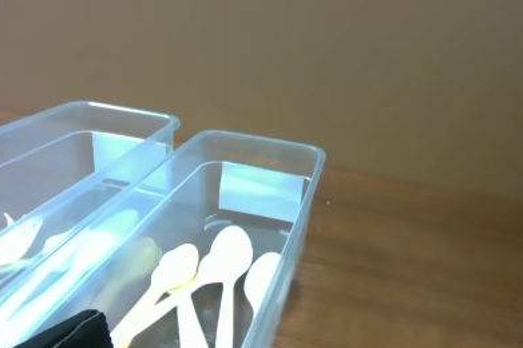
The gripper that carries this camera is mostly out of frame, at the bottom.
1. On which side, left or right, of the fingers is the white spoon at (x=254, y=279)?
Left.
2. How far past the fingertips, in the pointing direction, is the white spoon at (x=254, y=279)?
22.9 cm.
